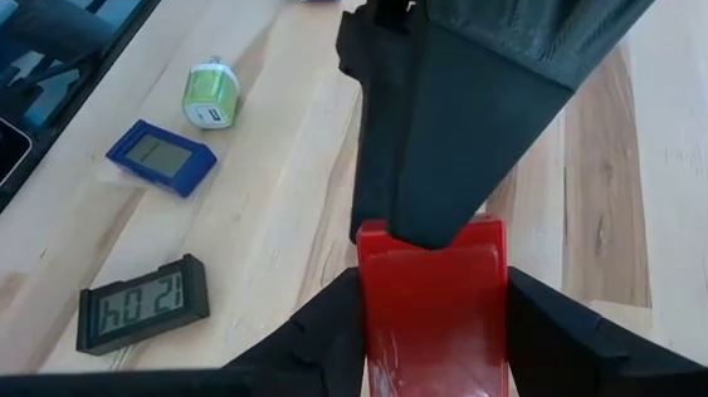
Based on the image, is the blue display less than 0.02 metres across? no
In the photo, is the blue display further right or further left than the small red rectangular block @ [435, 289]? left
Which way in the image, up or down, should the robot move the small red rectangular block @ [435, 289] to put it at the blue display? up
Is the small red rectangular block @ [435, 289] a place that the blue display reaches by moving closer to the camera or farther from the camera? closer
